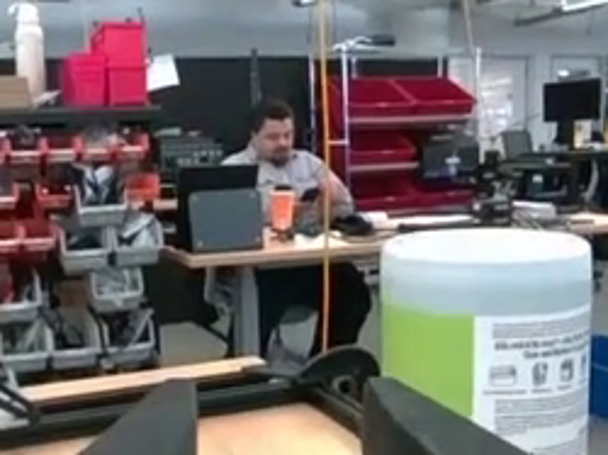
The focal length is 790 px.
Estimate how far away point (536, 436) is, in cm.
37.9
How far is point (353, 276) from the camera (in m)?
2.99
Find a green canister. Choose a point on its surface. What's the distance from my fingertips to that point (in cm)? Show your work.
Where the fingertips would meet: pixel (279, 408), depth ≈ 10.9 cm
Green canister: pixel (507, 358), depth ≈ 37.2 cm
Ahead = object depth - fingertip depth = 37.2 - 10.9 = 26.3 cm
Right of the fingertips ≈ 13.4 cm
Down from the fingertips ≈ 2.2 cm
Total distance = sqrt(ahead^2 + right^2 + down^2) = sqrt(26.3^2 + 13.4^2 + 2.2^2) = 29.6 cm
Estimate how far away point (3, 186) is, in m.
2.32
